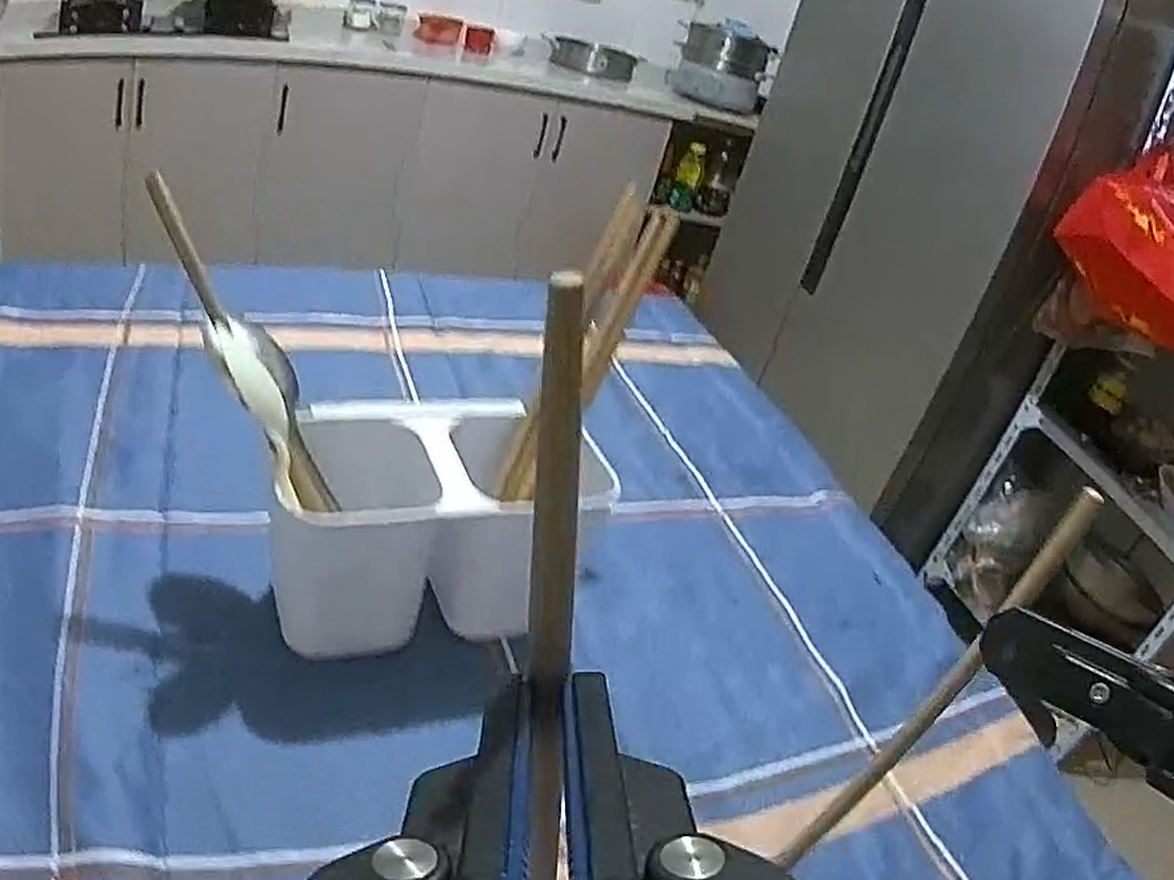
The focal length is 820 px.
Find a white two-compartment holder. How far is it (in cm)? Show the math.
Location: (409, 473)
Edges: (394, 402), (407, 640)
Span in pixels = sqrt((407 - 394)^2 + (640 - 402)^2) = 238 px
Actual span: about 11.2 cm
Depth = focal length * actual span / span in pixels = 820 * 11.2 / 238 = 38.6 cm
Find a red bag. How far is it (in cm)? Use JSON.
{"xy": [1130, 234], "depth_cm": 94.3}
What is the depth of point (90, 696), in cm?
30.9
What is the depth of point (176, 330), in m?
0.559
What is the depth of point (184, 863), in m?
0.267
